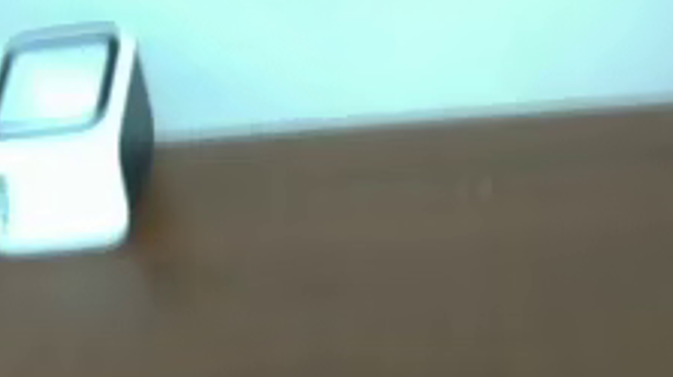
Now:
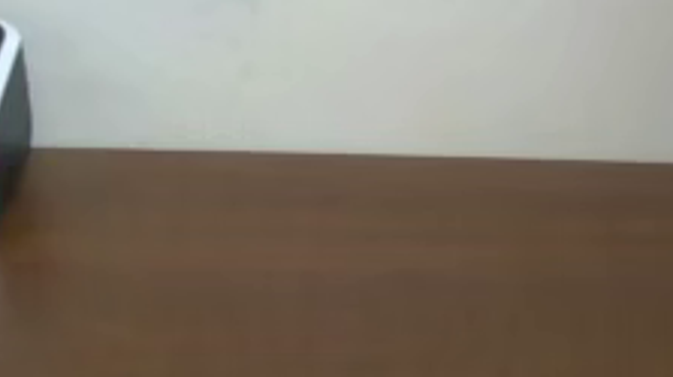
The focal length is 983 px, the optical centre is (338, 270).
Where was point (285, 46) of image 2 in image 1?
[385, 21]
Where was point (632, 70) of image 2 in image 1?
out of view
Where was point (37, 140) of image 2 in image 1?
[160, 139]
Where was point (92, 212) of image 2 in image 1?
[218, 202]
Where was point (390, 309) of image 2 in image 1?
[510, 274]
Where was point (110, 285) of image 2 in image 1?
[243, 273]
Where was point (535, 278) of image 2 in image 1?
[651, 231]
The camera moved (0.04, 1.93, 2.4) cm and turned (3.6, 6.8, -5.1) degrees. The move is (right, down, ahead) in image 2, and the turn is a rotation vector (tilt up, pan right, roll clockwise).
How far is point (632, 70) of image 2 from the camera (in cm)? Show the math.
In image 1: out of view, so can't triangulate
Depth ≈ 60.1 cm
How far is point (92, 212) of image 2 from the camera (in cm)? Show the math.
In image 1: (218, 202)
Lens distortion: small
Without the rotation = (218, 202) rotated by (-3.6, -6.8, 5.1) degrees = (102, 247)
Disparity in y = 247 - 212 = 35 px
Pixels from centre = 247 - 270 = -23 px
Depth = (focal length · move down - pixels from centre · move ahead) / disparity = (983 · 1.93 - (-23) · 2.4) / 35 = (1897.19 - (-55.2)) / 35 = 1952.39 / 35 = 55.8 cm
